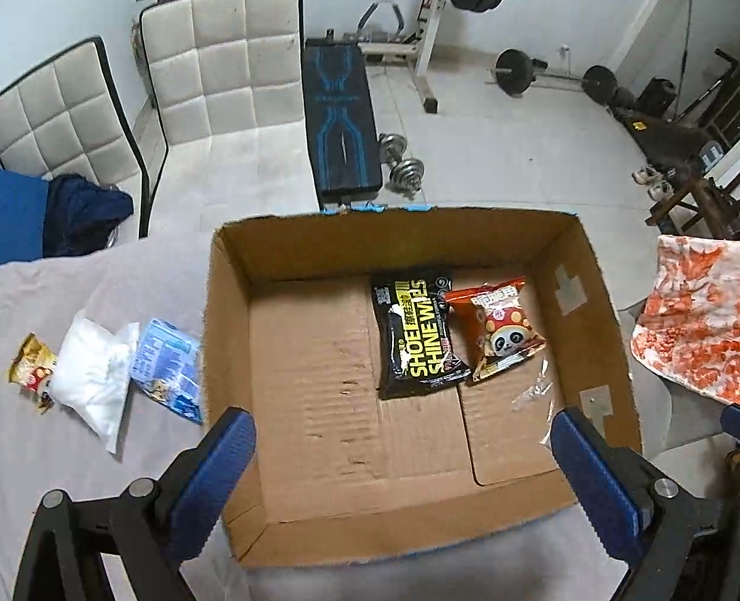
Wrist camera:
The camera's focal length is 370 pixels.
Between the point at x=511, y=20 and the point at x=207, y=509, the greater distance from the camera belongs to the point at x=511, y=20.
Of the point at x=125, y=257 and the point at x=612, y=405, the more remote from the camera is the point at x=125, y=257.
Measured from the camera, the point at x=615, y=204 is 1.444 m away.
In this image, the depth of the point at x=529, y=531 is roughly 0.287 m.
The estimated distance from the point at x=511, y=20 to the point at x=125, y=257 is 2.187 m.
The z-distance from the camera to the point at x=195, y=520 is 0.070 m.
